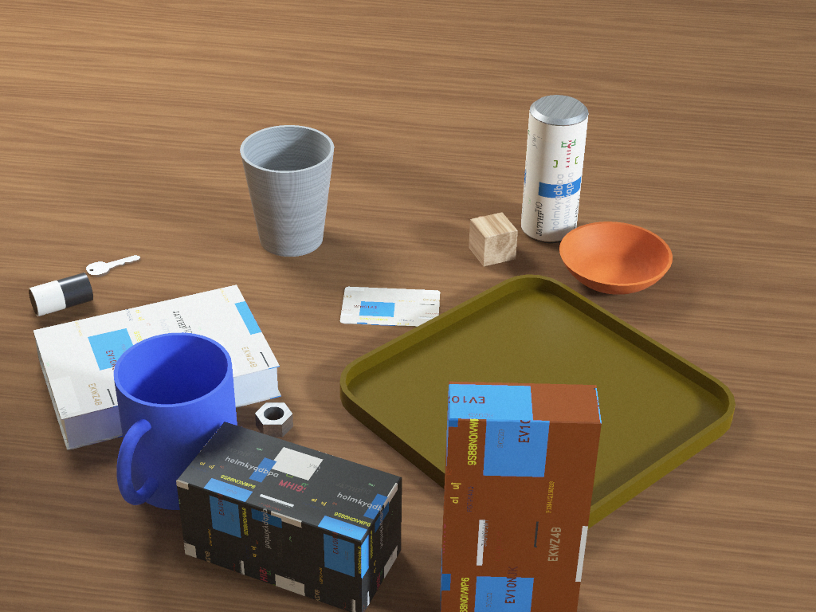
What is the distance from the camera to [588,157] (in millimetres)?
1421

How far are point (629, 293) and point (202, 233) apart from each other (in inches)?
15.99

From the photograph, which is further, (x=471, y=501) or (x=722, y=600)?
(x=722, y=600)

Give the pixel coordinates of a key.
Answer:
(105, 268)

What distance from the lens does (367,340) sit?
3.839 feet

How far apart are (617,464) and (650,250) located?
0.279 m

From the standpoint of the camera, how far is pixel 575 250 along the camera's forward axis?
1258mm

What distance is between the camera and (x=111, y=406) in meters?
1.048

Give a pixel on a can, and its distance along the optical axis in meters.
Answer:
(553, 167), 1.238 meters

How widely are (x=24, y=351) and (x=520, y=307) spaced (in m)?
0.430

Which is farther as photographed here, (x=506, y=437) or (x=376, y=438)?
(x=376, y=438)

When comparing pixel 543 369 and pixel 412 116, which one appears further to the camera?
pixel 412 116

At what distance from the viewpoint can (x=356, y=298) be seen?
121.7cm

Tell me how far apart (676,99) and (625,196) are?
8.73 inches

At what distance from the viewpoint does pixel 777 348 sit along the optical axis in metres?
1.169

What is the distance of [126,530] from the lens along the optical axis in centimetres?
98.9

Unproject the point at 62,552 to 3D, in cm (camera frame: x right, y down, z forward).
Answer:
(-24.7, 17.6, 97.1)

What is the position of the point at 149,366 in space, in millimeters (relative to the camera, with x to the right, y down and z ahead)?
(-193, 45, 1018)

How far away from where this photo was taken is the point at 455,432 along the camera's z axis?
817 mm
